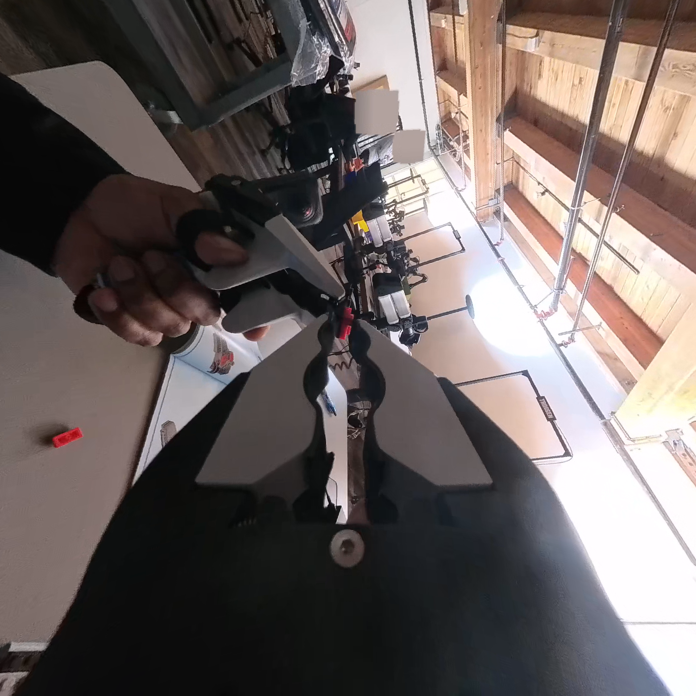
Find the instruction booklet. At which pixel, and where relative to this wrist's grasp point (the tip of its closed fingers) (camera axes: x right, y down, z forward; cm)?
(222, 361), offset (-14.8, 3.1, 19.4)

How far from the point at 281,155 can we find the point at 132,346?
3871 millimetres

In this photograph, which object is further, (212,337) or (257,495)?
(212,337)

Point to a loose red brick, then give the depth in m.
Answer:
(67,437), 0.211 m

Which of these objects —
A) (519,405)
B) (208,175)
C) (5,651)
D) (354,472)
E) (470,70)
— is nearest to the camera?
(5,651)

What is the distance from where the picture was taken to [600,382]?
11.877 ft

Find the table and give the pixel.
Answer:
(56, 376)

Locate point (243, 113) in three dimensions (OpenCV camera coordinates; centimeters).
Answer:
(-97.1, -218.7, 272.0)

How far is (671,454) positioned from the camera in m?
2.972

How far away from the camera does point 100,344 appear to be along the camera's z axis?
0.254 m

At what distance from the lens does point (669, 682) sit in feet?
7.641

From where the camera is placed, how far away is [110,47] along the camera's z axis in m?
1.386

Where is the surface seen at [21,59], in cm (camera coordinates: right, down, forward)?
(-112.4, -99.4, 100.6)

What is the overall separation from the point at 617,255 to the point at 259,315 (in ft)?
15.184

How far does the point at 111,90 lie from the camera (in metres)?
0.331

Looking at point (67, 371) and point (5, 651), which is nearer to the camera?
point (5, 651)

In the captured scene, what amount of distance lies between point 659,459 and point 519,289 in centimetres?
270.4

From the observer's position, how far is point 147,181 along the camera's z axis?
0.186 m

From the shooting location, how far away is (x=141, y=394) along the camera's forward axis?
27.5cm

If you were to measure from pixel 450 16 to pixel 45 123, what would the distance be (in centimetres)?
740.6
